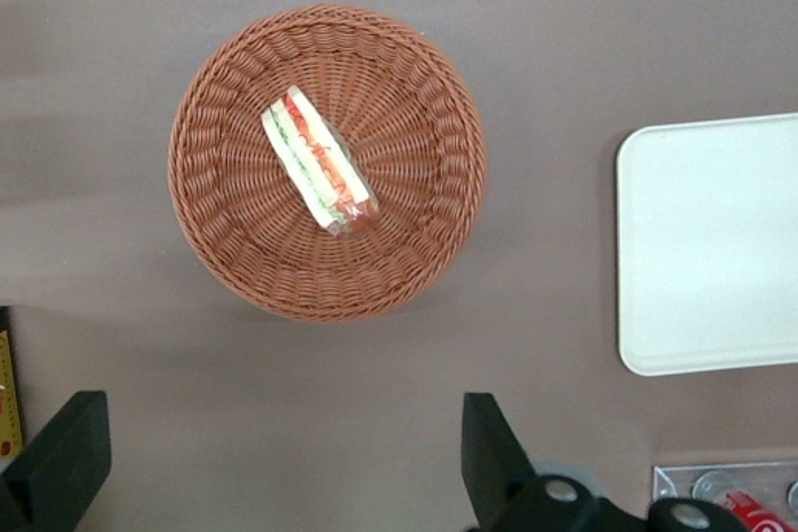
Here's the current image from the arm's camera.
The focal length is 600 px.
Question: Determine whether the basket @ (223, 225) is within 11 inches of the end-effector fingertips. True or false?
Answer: False.

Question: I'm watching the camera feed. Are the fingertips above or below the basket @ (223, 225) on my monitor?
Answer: Below.

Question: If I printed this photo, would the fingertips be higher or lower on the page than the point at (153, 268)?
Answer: Lower.

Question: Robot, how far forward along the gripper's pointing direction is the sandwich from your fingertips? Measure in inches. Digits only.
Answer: 14.0

